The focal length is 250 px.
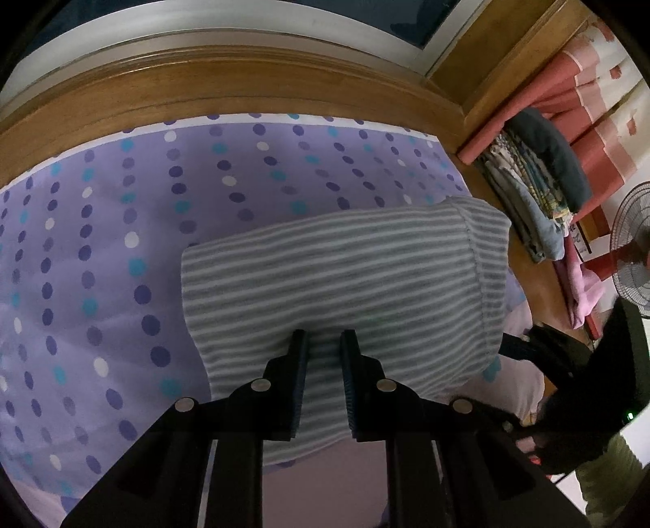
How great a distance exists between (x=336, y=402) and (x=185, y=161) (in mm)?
215

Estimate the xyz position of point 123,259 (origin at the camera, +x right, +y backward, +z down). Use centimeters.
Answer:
(-13.7, -13.0, -1.1)

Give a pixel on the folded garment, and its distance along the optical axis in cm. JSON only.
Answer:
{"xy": [341, 284], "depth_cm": 13.0}

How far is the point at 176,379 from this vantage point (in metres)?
0.119

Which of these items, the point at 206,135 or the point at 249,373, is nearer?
the point at 249,373

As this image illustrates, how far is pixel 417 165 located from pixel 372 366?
0.971ft

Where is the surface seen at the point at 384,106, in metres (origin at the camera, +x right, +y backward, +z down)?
(0.079, -0.264, -0.218)

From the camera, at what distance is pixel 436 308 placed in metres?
0.145

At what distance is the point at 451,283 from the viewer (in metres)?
0.152

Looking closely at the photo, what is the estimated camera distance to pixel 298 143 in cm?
23.0

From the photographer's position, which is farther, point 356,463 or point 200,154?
point 200,154

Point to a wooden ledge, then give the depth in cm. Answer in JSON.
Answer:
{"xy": [227, 81], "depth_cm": 16.8}

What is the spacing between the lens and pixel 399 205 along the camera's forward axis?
9.74 inches

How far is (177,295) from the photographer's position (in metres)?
0.139

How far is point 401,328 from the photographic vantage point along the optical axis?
0.136m

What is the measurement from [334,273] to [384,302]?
0.033m

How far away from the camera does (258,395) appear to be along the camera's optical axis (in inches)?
2.89

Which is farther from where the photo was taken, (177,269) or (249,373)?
(177,269)

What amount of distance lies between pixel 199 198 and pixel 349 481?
23.4cm

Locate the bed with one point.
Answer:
[101, 264]
